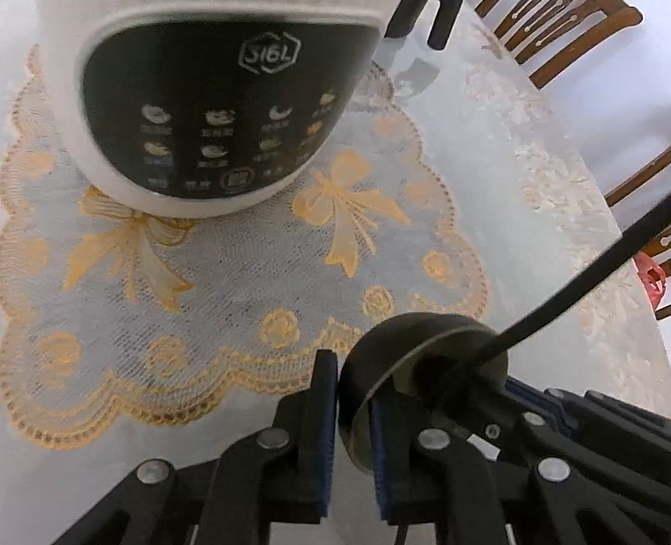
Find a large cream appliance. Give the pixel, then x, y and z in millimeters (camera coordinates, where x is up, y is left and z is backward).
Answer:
(239, 20), at (67, 26, -85)

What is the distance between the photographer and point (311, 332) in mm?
198

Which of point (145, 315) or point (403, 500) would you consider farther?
point (145, 315)

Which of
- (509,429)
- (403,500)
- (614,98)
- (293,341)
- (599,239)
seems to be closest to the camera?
(403,500)

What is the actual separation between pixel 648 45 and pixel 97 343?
1229 millimetres

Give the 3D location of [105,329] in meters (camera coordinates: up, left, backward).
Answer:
(-0.028, 0.111, -0.162)

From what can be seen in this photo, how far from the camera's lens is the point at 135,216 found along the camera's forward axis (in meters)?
0.187

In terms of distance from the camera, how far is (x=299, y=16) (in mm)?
91

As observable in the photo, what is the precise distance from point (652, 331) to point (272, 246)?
16.39 inches

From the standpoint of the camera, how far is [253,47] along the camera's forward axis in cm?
9.5

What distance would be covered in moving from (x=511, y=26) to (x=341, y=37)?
1.160 meters

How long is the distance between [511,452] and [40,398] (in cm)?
19.3

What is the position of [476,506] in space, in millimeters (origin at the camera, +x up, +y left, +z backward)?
(-42, -25, -57)

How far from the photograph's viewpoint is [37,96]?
0.186 m

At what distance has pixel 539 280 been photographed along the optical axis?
0.276 metres

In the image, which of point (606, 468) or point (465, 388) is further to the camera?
point (465, 388)

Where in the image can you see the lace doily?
(214, 286)

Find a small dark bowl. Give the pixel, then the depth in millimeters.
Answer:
(404, 343), 105 millimeters

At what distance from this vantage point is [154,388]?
0.161 metres

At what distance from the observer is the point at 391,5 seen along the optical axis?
0.114 meters
